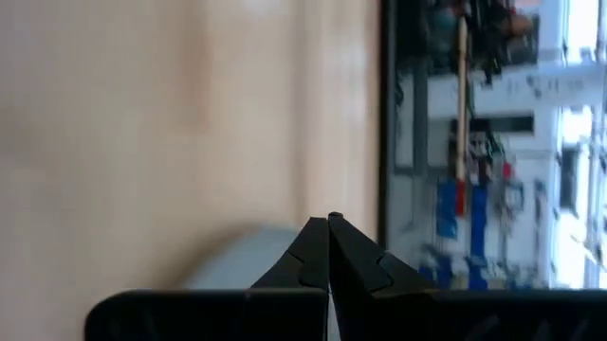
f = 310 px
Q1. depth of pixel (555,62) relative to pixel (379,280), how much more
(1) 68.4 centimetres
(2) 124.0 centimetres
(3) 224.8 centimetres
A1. 3

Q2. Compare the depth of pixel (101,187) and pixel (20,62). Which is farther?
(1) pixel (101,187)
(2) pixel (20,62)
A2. 1

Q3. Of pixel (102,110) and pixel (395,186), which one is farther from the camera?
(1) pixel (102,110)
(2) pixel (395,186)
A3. 2

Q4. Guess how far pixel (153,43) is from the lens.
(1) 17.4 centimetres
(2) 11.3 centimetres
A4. 1

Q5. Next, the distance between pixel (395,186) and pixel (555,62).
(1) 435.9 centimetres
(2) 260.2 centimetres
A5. 2

